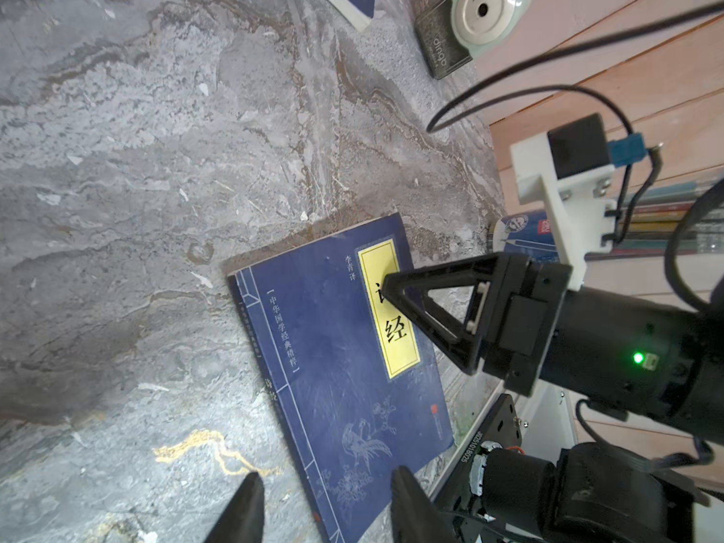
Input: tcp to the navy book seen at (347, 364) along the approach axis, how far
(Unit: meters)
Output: Around 0.113 meters forward.
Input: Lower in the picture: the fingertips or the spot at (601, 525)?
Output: In the picture, the spot at (601, 525) appears lower than the fingertips.
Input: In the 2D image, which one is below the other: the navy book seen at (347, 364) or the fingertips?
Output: In the 2D image, the fingertips are below the navy book seen at (347, 364).
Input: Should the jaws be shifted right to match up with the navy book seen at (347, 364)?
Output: yes
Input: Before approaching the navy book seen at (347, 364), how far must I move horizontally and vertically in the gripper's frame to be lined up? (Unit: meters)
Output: Shift 0.013 meters right and 0.048 meters down.
